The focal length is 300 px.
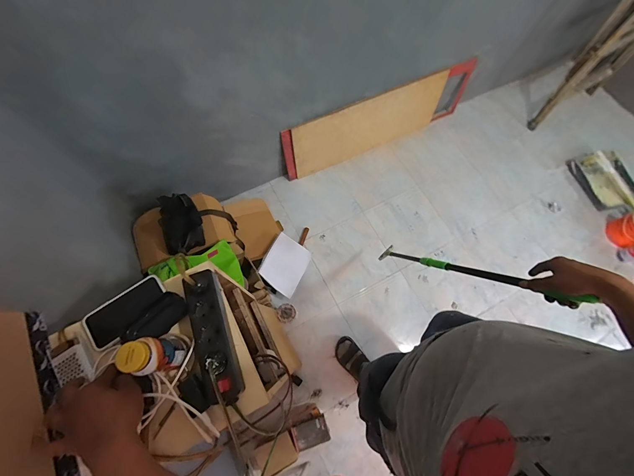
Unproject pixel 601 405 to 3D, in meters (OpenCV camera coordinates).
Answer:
(0.201, 0.118, 0.210)

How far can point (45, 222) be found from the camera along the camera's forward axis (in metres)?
0.753

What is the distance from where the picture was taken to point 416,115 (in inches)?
65.33

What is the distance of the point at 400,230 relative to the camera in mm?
1607

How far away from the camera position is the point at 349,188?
5.423 feet

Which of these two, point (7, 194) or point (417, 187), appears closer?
point (7, 194)

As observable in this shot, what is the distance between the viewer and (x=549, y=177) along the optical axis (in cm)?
166.2

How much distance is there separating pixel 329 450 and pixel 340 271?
77.4 cm

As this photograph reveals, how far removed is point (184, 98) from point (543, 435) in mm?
1210

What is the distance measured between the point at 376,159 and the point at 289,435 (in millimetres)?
1401

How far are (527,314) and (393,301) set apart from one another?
0.620 meters

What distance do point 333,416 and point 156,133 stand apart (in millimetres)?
1347

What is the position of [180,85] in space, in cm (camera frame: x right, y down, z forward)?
(-46.0, -51.2, 100.2)

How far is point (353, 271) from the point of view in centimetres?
153.0

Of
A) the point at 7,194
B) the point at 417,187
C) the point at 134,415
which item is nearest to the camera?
the point at 134,415

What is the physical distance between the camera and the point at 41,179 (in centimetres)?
83.8

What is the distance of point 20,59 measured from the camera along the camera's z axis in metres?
0.780

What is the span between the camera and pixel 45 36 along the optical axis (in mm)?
782

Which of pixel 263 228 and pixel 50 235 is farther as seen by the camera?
pixel 263 228

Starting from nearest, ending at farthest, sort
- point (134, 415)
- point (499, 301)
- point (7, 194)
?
point (134, 415)
point (7, 194)
point (499, 301)

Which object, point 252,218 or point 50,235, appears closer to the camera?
point 50,235

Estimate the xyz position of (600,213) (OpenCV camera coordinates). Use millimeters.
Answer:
(1503, -132, 1578)

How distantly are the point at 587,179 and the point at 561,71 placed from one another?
769 mm
